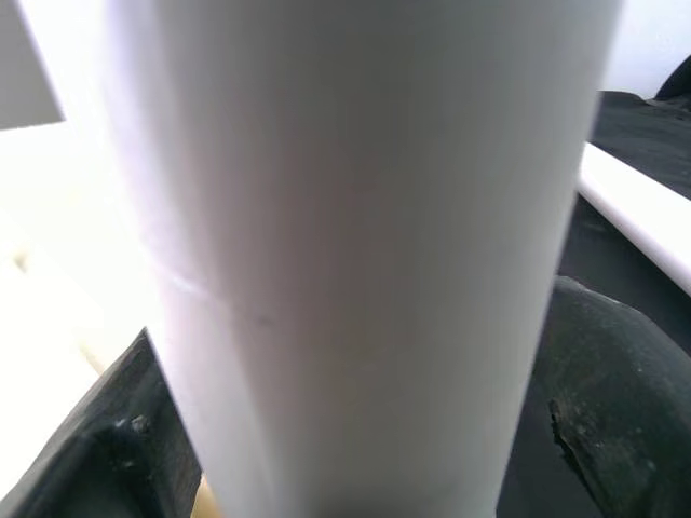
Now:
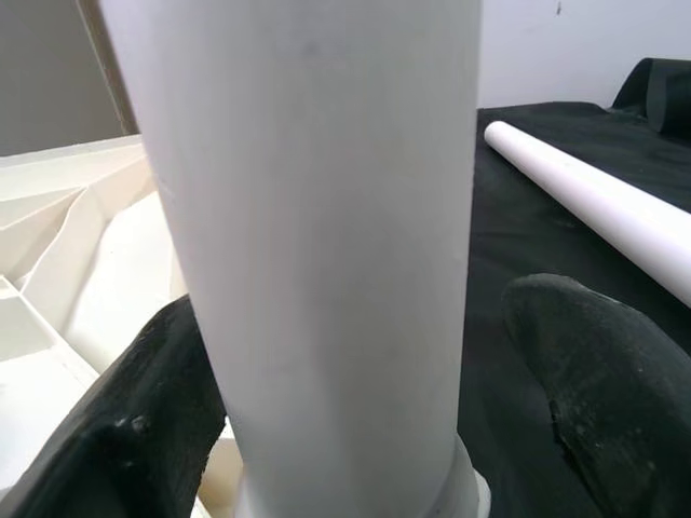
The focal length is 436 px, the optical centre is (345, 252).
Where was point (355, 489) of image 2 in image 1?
out of view
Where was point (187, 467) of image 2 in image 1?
on the gripper
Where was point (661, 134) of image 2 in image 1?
out of view
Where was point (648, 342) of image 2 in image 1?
on the gripper
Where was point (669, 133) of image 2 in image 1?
out of view
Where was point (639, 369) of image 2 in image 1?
on the gripper
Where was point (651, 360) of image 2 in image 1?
on the gripper
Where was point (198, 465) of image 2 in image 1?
on the gripper
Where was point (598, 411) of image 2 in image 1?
on the gripper
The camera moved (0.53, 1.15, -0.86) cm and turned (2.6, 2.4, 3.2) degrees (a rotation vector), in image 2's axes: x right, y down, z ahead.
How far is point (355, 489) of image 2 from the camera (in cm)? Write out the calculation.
Match in image 1: out of view, so can't triangulate
Depth ≈ 6.6 cm
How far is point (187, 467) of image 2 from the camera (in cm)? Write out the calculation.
Match in image 1: it moves with the camera, so can't triangulate
Depth ≈ 6.6 cm
